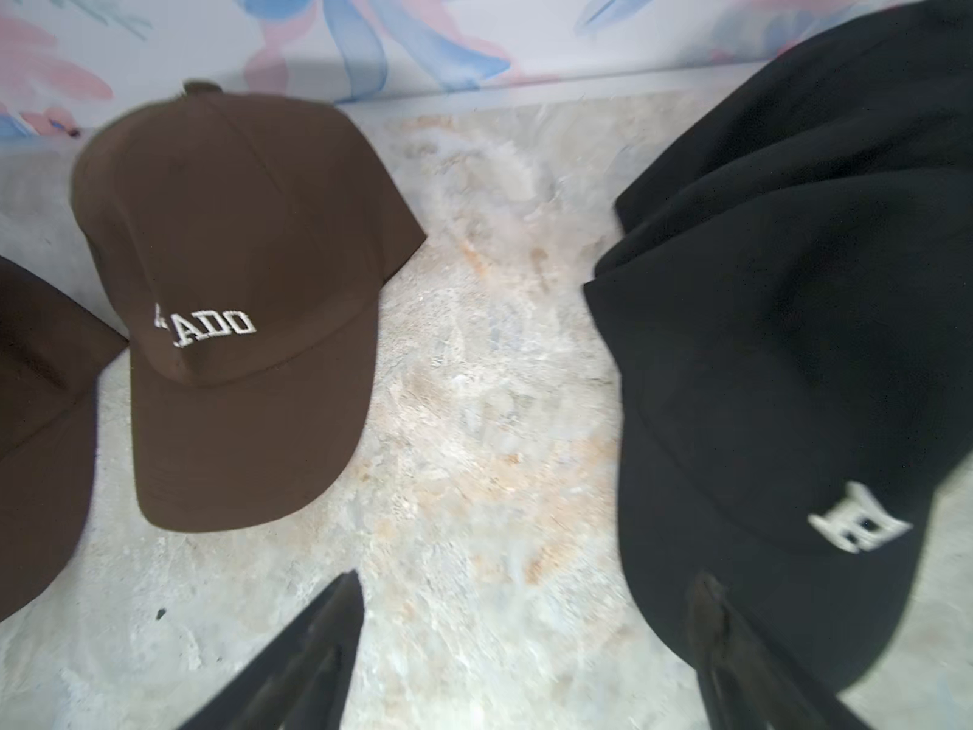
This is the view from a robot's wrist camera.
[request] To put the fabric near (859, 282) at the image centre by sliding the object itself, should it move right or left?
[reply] left
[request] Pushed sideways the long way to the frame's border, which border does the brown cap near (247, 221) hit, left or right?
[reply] right
